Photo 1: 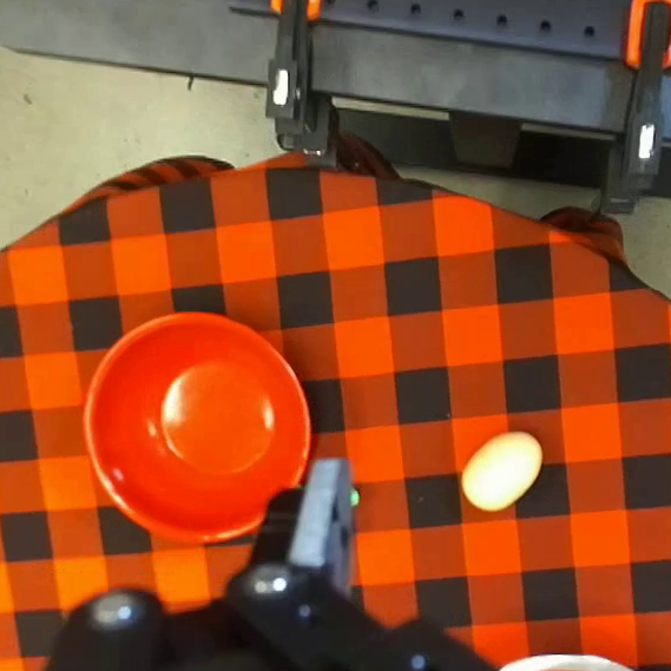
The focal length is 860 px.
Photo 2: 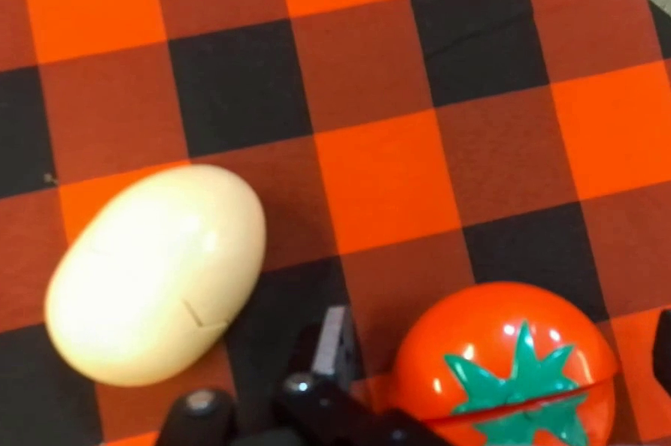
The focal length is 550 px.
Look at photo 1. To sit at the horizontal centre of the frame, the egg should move left.
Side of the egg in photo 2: left.
